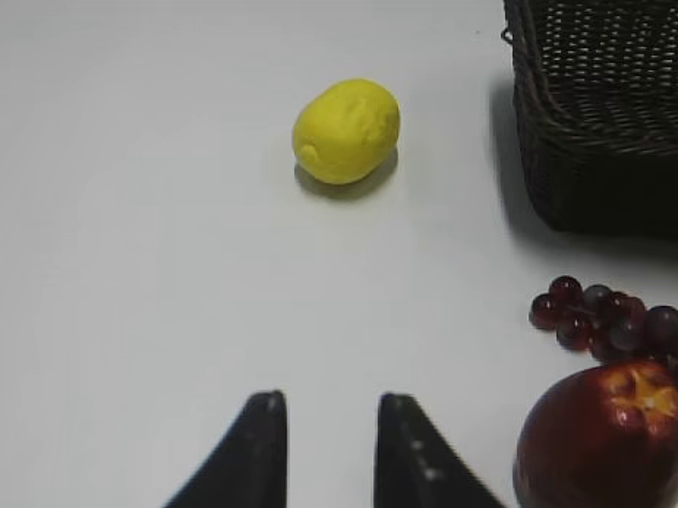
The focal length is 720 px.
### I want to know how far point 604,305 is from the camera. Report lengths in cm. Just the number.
38.0

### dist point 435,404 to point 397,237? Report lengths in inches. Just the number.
4.3

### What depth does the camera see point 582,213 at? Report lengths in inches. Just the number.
16.7

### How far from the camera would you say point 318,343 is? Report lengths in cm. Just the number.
38.6

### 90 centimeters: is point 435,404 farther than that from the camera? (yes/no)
no

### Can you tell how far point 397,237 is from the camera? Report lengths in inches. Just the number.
17.3

